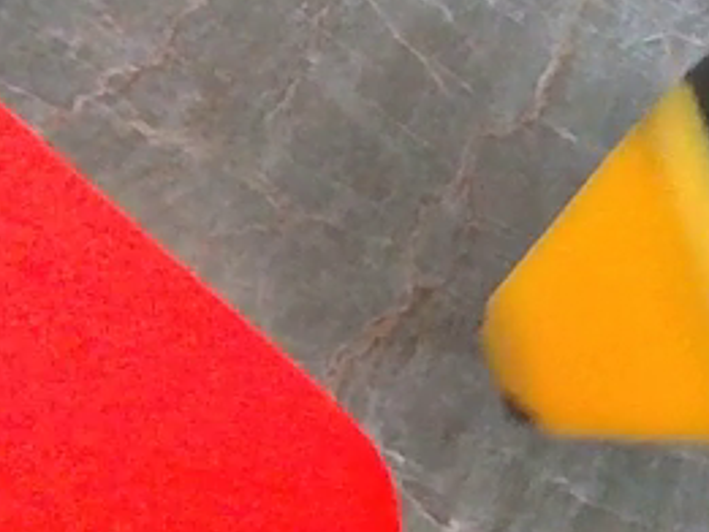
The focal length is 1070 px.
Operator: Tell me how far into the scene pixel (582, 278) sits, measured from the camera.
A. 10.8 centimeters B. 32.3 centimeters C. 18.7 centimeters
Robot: A. 10.8 centimeters
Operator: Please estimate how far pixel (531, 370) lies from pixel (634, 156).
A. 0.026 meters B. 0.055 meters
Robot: A. 0.026 meters
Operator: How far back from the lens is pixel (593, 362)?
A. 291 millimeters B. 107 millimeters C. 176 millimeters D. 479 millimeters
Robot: B. 107 millimeters
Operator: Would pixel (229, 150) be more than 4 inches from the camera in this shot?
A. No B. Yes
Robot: B. Yes
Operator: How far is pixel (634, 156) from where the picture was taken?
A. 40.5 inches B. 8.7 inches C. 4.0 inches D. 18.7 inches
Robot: C. 4.0 inches
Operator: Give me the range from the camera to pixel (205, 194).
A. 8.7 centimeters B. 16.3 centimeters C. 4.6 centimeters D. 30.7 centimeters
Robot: B. 16.3 centimeters
